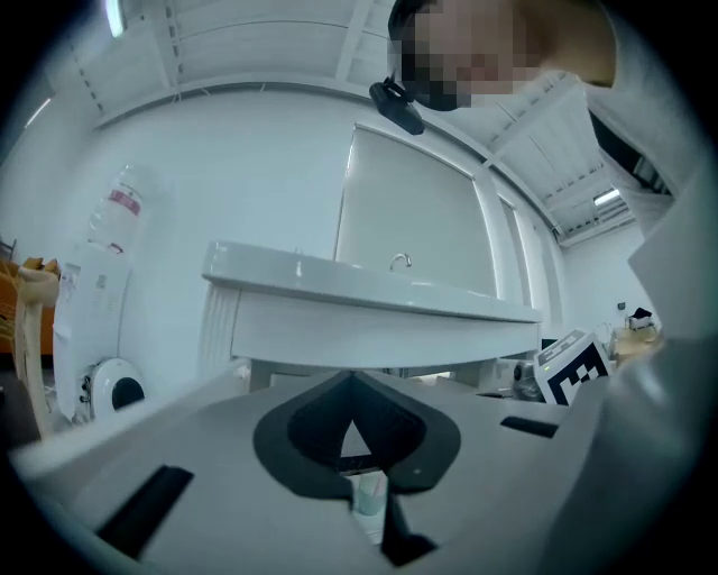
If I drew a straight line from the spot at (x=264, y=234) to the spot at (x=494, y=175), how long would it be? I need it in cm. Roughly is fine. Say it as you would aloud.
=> two hundred fifty-six centimetres
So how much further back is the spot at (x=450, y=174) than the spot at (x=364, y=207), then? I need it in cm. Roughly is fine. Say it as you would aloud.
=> thirty-six centimetres
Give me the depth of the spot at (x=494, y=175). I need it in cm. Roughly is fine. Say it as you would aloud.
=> one hundred fifty-two centimetres
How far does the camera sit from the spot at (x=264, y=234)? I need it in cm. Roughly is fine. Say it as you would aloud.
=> seventy centimetres
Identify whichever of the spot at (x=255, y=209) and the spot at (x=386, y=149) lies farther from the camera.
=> the spot at (x=386, y=149)
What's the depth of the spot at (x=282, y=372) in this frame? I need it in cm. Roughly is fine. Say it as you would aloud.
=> fifty-nine centimetres
